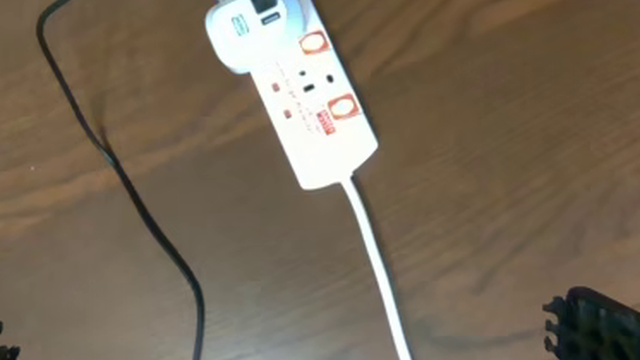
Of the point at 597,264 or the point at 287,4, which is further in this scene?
the point at 597,264

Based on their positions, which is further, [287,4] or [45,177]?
[45,177]

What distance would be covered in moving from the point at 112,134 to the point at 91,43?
80 millimetres

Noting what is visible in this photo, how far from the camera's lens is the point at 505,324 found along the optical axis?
432 millimetres

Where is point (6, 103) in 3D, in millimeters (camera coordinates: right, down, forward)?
(-267, -65, 443)

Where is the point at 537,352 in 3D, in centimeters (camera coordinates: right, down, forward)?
(15.6, 12.4, 43.1)

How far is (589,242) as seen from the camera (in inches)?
17.04

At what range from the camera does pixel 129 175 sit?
440 mm

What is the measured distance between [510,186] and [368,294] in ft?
0.438

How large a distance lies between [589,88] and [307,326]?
0.908ft

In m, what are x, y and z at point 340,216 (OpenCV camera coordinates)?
(0.014, 0.028, 0.436)

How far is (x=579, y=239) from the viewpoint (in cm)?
43.3

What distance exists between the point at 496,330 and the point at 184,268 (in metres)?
0.239

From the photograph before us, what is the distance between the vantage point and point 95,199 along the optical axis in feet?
1.442

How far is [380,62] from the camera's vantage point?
439 mm

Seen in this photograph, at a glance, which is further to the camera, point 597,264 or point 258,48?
point 597,264

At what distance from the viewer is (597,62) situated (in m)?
0.436

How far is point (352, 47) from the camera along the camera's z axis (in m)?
0.440

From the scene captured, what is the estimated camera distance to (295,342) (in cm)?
43.4

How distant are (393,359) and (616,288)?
0.551ft

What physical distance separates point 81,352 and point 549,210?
1.243 ft
